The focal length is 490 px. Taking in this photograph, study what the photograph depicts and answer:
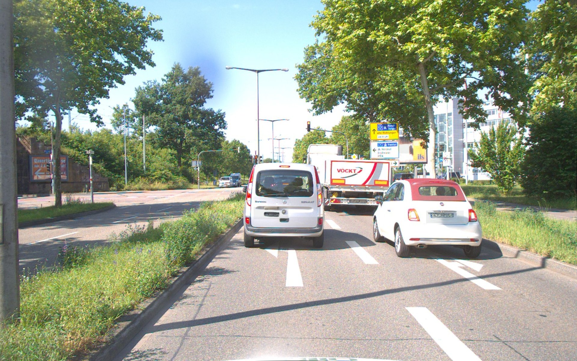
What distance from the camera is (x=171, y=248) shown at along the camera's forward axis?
724 cm

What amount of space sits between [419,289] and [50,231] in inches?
525

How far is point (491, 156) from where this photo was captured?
32337 mm

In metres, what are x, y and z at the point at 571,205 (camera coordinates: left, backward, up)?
(-12.45, -21.73, -1.17)

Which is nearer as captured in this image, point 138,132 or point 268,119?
point 138,132

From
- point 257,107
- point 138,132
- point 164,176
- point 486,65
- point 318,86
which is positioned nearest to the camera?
point 486,65

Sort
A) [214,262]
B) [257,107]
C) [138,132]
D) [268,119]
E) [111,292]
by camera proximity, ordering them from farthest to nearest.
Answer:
[268,119] > [138,132] > [257,107] > [214,262] > [111,292]

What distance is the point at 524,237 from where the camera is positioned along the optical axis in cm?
1001

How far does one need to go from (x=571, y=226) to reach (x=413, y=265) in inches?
154

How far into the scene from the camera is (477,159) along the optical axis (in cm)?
3285

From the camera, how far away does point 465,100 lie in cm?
2386

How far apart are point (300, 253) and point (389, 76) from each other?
23.4 metres

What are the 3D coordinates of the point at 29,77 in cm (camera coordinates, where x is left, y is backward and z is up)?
(1265, -2328, 457)

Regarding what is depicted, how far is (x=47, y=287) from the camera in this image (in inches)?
230

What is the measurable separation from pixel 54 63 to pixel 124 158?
41.9m

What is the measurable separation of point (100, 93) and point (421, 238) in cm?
2394

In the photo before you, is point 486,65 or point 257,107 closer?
point 486,65

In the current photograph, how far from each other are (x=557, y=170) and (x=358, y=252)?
58.8ft

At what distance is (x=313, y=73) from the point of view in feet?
113

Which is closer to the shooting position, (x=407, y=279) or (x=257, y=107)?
(x=407, y=279)

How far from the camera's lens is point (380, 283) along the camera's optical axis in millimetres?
7089

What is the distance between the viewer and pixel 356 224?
622 inches

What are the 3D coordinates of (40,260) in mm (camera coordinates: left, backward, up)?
(5065, -9712, -1569)
